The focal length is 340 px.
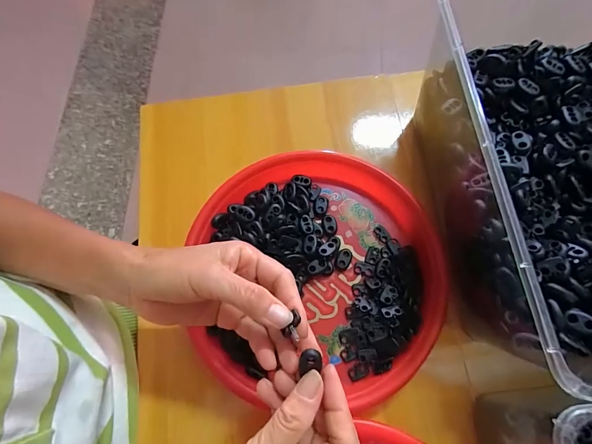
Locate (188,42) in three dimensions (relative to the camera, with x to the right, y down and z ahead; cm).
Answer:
(-47.1, -78.4, 147.4)

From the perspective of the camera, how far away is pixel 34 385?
209 millimetres

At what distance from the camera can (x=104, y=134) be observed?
994 millimetres

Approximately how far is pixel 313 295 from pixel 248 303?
12.0 cm

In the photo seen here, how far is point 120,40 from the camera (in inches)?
42.80

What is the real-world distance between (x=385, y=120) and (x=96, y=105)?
936 mm

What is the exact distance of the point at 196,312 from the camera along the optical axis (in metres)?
0.253

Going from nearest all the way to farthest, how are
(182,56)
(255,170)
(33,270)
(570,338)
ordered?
(570,338) → (33,270) → (255,170) → (182,56)

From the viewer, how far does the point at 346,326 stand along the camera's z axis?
31.6 cm

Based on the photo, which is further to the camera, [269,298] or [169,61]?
[169,61]

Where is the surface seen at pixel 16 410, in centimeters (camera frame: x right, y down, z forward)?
(-16.4, 11.0, 19.8)

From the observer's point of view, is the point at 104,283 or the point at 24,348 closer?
the point at 24,348

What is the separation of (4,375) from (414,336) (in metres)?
0.293

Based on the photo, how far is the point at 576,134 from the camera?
28.8 cm

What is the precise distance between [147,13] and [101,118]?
17.43 inches

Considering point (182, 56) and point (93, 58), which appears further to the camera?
point (182, 56)

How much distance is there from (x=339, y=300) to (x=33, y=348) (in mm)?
237

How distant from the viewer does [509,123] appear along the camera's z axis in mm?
307

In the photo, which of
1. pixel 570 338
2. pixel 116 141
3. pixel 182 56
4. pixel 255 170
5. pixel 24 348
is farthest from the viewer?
pixel 182 56

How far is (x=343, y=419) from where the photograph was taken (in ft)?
0.655

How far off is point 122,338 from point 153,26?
117.7 centimetres

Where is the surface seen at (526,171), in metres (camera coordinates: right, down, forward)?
(0.190, -0.041, 0.278)

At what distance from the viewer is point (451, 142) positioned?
30.1 centimetres
